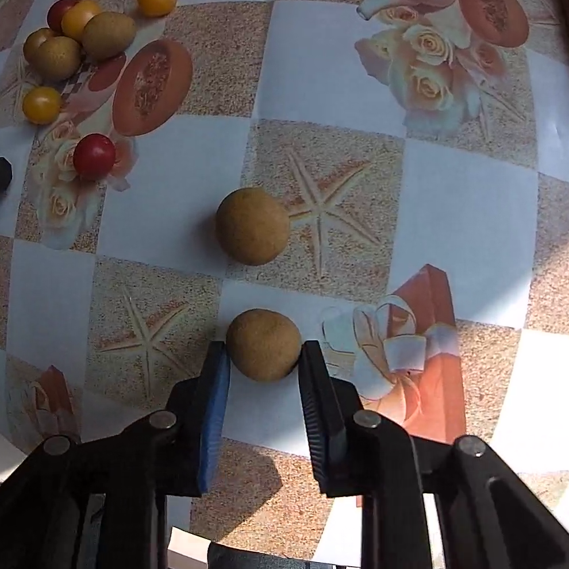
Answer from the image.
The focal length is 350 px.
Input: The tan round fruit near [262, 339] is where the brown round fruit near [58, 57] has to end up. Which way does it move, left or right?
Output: Right
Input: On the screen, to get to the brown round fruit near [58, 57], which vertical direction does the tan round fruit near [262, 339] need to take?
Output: Up
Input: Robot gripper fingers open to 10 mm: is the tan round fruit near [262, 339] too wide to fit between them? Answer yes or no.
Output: Yes
